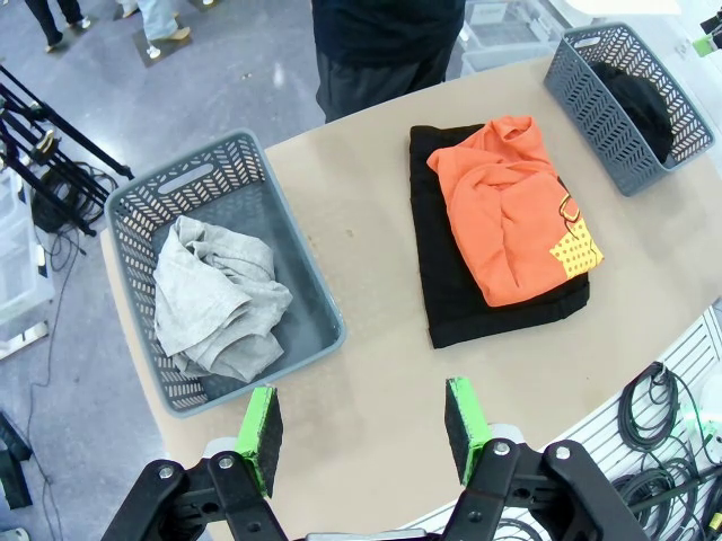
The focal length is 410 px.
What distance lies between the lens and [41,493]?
1.20m

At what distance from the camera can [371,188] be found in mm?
605

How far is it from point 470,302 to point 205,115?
5.196 ft

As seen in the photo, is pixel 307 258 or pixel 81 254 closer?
pixel 307 258

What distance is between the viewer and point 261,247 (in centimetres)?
52.6

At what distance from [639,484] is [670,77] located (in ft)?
2.59

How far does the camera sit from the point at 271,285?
1.665 feet

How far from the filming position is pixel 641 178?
552mm

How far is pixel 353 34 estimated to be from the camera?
711mm

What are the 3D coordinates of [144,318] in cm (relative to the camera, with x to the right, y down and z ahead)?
(-26.1, 5.6, 44.9)

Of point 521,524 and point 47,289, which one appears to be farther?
point 47,289

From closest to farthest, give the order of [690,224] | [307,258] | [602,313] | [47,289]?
[307,258] < [602,313] < [690,224] < [47,289]

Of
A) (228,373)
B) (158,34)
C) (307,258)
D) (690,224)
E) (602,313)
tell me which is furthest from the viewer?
(158,34)

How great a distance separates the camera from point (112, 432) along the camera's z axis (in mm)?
1295

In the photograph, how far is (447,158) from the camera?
554 mm

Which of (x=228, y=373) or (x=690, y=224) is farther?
(x=690, y=224)

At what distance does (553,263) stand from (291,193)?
38.7cm

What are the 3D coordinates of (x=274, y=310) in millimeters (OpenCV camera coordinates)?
(-105, 47, 499)

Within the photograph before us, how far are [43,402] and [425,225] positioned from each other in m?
1.74

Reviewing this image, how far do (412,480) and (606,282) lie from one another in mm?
427

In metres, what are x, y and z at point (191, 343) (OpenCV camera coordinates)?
(-0.202, 0.085, 0.457)

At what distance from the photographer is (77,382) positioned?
1338mm

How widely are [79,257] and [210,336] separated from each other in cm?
144.3
